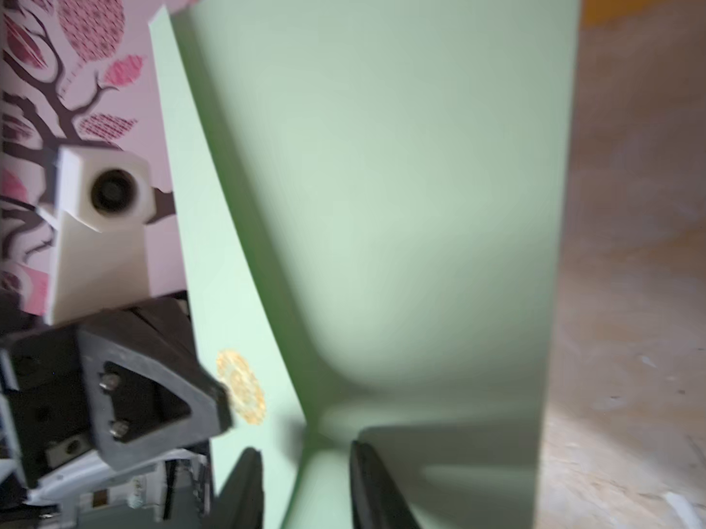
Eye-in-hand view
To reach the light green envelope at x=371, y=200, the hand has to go right.
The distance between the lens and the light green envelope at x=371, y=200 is 67 millimetres.
